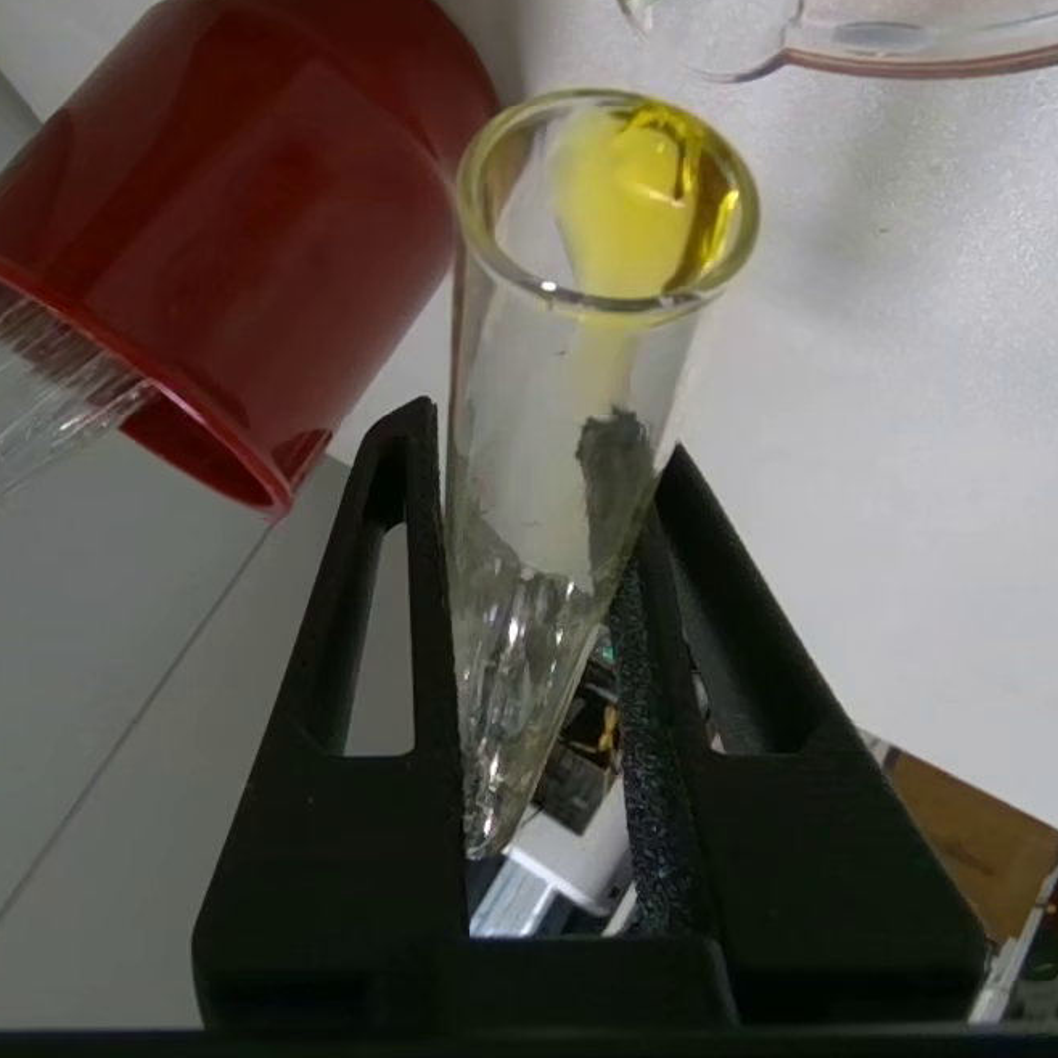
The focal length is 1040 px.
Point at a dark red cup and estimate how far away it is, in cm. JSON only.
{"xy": [219, 208], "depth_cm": 17.1}
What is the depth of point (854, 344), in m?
0.212
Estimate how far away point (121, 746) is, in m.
0.569
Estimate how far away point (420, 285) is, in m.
0.204
